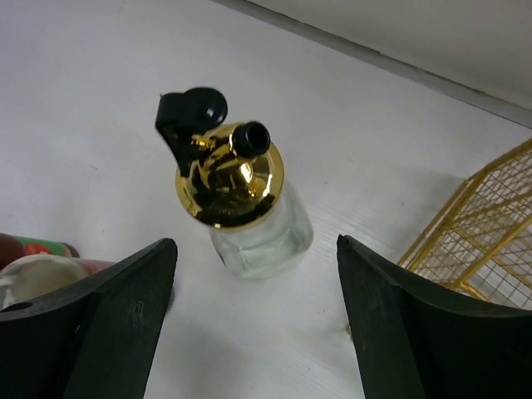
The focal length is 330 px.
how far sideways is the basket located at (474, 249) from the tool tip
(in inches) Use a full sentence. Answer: The off-center distance of the basket located at (474, 249) from the gripper centerline is 8.4in to the right.
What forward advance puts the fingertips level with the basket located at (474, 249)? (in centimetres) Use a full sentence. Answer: Moving straight along its axis, the tool tip reaches the level of the basket located at (474, 249) after 9.1cm.
